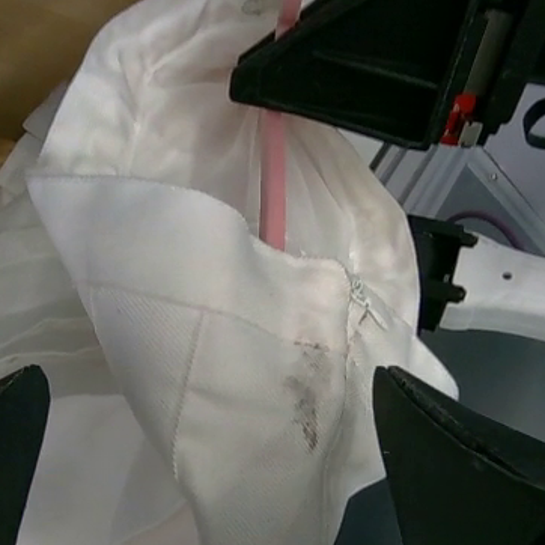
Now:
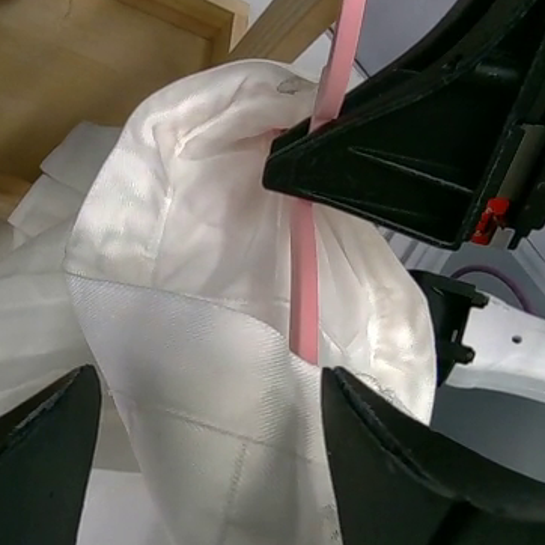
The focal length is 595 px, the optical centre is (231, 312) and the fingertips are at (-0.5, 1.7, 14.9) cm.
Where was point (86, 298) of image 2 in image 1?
[48, 195]
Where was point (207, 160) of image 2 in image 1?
[176, 89]
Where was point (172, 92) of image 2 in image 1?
[135, 15]
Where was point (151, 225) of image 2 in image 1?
[120, 148]
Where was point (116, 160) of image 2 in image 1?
[81, 83]
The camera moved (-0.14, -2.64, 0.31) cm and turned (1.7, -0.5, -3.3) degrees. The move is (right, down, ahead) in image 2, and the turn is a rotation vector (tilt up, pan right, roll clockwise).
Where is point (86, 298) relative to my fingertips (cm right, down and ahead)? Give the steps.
Same point in image 1: (48, 195)
Lens distortion: small
Without the rotation = (48, 195) rotated by (-1.7, 0.5, 3.3) degrees = (61, 203)
Shift in y = 203 − 298 = -95 px
Pixels from centre = 203 − 312 = -109 px
Depth = (focal length × move down − pixels from centre × move ahead) ÷ shift = (595 × (-2.64) − (-109) × 0.31) ÷ (-95) = (-1570.8 − (-33.79)) ÷ (-95) = -1537.01 ÷ (-95) = 16.2 cm
Right of the camera = (x − centre x) × depth ÷ focal length = (86 − 231) × 16.2 ÷ 595 = -3.9 cm
Down from the camera = (y − centre y) × depth ÷ focal length = (298 − 312) × 16.2 ÷ 595 = -0.4 cm
From the fingertips = (right, down, depth) − fingertips = (-3.9, -0.4, 16.2) − (-0.5, 1.7, 14.9) = (-3.4, -2.1, 1.3) cm
Would the fingertips close on that exact spot? no
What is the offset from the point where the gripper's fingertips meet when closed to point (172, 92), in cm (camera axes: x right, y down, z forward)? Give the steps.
Same point in image 1: (135, 15)
Lens distortion: small
Without the rotation = (135, 15) rotated by (-1.7, 0.5, 3.3) degrees = (158, 32)
Shift in y = 32 − 92 = -60 px
Pixels from centre = 32 − 312 = -280 px
Depth = (focal length × move down − pixels from centre × move ahead) ÷ shift = (595 × (-2.64) − (-280) × 0.31) ÷ (-60) = (-1570.8 − (-86.8)) ÷ (-60) = -1484 ÷ (-60) = 24.7 cm
Right of the camera = (x − centre x) × depth ÷ focal length = (172 − 231) × 24.7 ÷ 595 = -2.4 cm
Down from the camera = (y − centre y) × depth ÷ focal length = (92 − 312) × 24.7 ÷ 595 = -9.1 cm
From the fingertips = (right, down, depth) − fingertips = (-2.4, -9.1, 24.7) − (-0.5, 1.7, 14.9) = (-1.9, -10.8, 9.8) cm
Would the fingertips close on that exact spot? no
